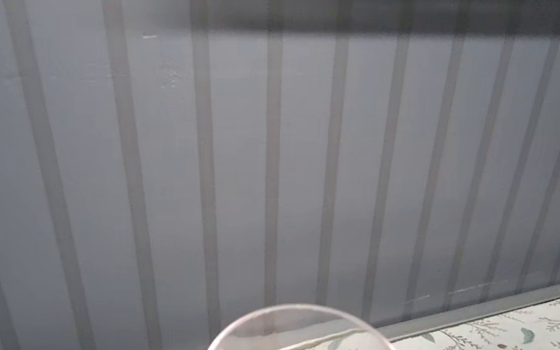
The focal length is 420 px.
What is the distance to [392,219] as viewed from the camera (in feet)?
1.409

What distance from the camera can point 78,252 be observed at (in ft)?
1.088

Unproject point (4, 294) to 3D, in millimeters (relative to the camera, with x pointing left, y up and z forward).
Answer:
(216, -89, 322)

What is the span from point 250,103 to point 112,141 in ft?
0.351

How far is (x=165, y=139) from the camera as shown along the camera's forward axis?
0.329 m

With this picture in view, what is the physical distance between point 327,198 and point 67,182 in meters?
0.218

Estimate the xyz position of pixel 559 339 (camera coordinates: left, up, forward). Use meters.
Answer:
(-0.293, -0.162, 0.427)

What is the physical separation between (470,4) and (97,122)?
0.317 metres

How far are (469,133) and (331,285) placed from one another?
0.642 feet

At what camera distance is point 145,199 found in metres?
0.338

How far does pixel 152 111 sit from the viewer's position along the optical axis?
0.320 metres

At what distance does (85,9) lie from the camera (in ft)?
0.944

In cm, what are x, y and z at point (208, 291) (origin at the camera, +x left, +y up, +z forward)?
(6.6, -10.2, 38.3)

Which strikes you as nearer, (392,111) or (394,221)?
(392,111)

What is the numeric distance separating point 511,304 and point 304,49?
384mm

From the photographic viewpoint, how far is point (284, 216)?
0.385 meters

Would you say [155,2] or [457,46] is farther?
[457,46]

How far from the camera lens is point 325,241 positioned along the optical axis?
1.343ft

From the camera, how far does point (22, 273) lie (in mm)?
322

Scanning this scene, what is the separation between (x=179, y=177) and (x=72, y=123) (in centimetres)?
8.4

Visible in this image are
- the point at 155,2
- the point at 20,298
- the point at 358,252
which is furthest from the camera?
the point at 358,252

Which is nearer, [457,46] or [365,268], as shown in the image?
[457,46]

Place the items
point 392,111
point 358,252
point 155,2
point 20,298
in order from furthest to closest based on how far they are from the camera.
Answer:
1. point 358,252
2. point 392,111
3. point 20,298
4. point 155,2
